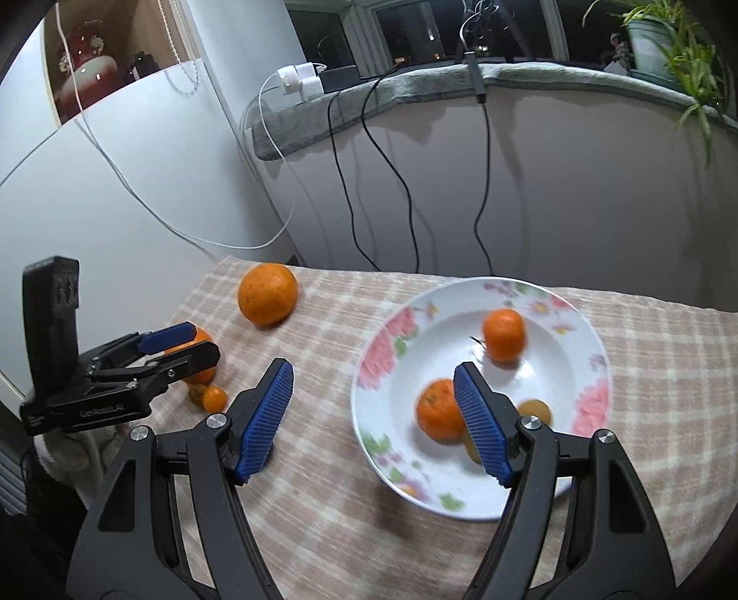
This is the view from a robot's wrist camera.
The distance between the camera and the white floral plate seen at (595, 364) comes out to 14 centimeters.
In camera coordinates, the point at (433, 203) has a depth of 42 centimeters.
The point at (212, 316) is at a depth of 35 centimeters.
